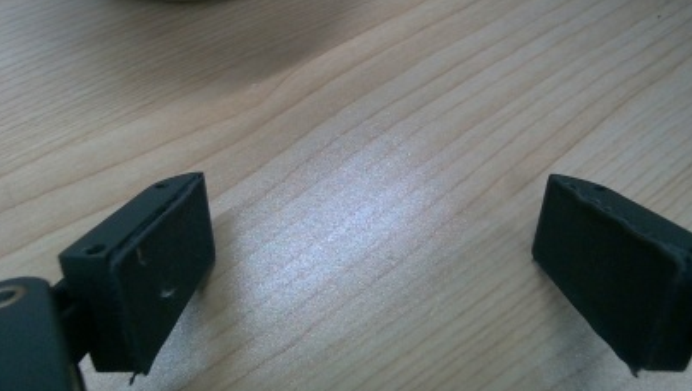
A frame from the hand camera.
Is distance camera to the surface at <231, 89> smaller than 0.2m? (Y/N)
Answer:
Y
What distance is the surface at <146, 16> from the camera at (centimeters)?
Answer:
13.5cm
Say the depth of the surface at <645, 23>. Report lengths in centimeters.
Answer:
13.6cm
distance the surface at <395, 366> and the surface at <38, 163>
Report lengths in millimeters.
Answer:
116mm
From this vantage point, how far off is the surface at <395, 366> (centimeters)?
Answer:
8.8cm
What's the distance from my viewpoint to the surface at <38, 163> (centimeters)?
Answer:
11.0cm
